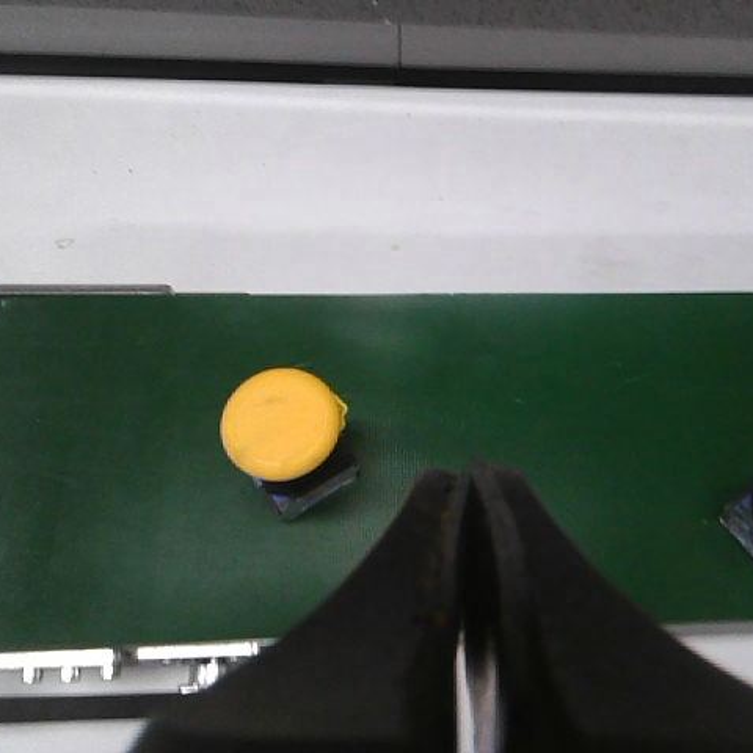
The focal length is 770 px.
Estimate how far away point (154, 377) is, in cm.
32.8
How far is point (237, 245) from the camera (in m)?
0.429
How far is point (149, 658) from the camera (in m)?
0.286
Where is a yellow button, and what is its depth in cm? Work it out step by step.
Location: (283, 416)
Endpoints: (238, 467), (322, 382)
Size in the image = √((322 − 238)² + (467 − 382)²) = 120 px
True size ≈ 4.1 cm
Depth = focal length × true size / size in the image = 770 × 4.1 / 120 = 26.3 cm
